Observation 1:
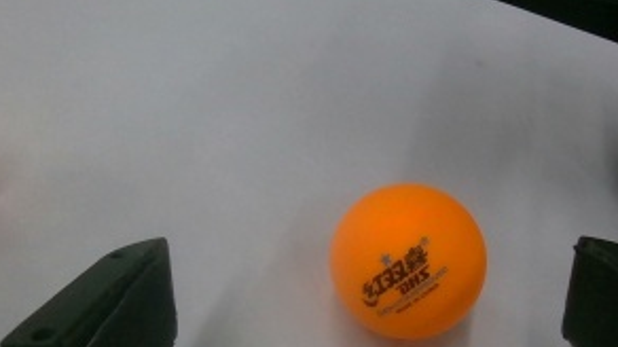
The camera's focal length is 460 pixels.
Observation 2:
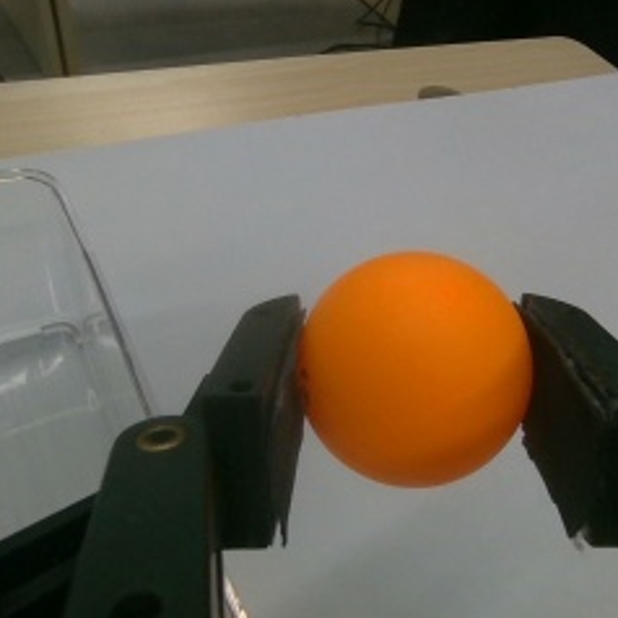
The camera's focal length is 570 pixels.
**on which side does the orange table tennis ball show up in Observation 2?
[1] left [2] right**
[2]

